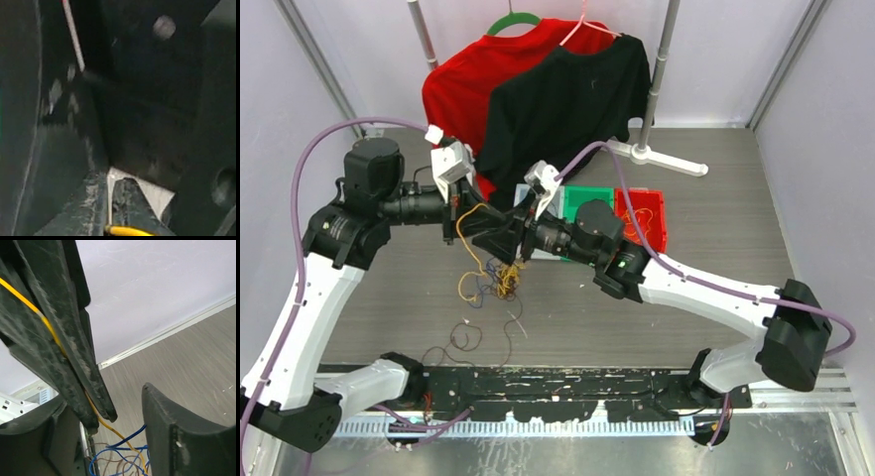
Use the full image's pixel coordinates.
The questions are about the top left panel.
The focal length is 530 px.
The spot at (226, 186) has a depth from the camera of 13.0 cm.
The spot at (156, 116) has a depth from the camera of 16.7 cm.
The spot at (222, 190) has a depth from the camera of 13.0 cm.
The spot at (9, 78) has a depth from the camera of 15.2 cm.
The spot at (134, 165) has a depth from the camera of 19.5 cm.
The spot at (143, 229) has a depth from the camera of 10.0 cm.
